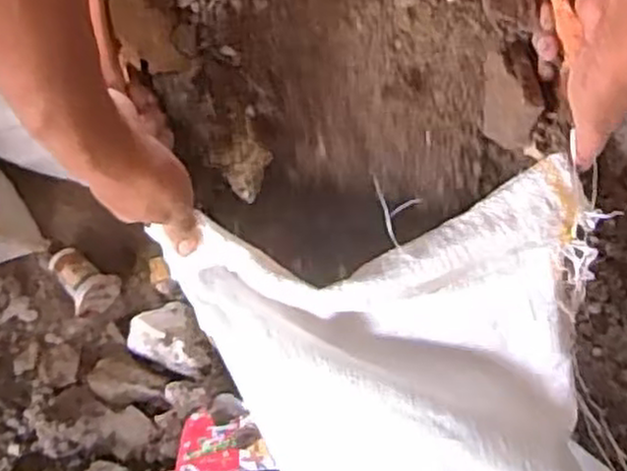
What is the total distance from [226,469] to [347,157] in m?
0.440

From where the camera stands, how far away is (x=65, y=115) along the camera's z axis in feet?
1.321

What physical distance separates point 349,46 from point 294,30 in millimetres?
42

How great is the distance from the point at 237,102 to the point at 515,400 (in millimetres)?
368

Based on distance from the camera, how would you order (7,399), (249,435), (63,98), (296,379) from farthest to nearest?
(7,399) → (249,435) → (296,379) → (63,98)

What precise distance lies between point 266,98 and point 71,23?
193mm

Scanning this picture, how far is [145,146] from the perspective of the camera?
1.540ft

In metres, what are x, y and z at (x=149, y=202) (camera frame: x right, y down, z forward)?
(-0.106, -0.023, 0.488)

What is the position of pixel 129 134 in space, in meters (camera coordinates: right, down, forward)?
(-0.112, -0.063, 0.457)

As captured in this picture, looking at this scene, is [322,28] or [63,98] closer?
[63,98]

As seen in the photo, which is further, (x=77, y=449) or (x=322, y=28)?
(x=77, y=449)

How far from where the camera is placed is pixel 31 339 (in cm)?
100.4

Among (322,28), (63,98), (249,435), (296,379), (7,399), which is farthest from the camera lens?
(7,399)

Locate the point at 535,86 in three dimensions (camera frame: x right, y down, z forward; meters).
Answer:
(0.156, -0.105, 0.508)

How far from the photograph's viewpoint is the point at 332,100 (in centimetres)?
55.6

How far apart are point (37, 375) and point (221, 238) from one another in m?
0.537

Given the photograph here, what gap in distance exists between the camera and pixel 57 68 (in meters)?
0.377

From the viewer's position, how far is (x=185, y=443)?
0.873m

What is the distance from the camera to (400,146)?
56.8 cm

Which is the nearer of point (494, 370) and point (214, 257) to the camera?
point (214, 257)

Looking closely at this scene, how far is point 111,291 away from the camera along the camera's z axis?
39.30 inches

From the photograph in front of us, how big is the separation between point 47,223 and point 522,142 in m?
0.719

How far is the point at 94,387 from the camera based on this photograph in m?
0.945
